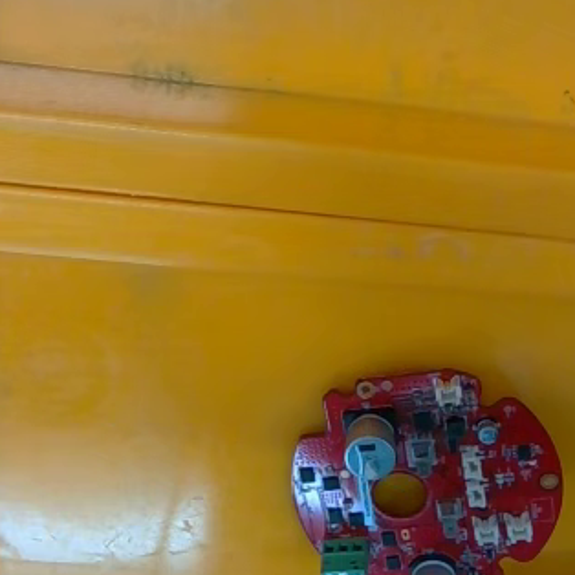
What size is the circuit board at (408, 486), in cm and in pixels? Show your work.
Actual span ~ 9.0 cm
Opposite edges: (293, 486), (561, 486)
Span in the image = 561 - 293 = 268 px
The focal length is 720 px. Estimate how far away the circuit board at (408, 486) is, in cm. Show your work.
Distance from the camera = focal length * actual span / span in the image = 720 * 9.0 / 268 = 24.2 cm
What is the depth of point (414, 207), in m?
0.156
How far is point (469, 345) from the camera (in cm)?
23.9
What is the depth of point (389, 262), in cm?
16.0
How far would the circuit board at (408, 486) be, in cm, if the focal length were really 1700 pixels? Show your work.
Distance from the camera = focal length * actual span / span in the image = 1700 * 9.0 / 268 = 57.1 cm
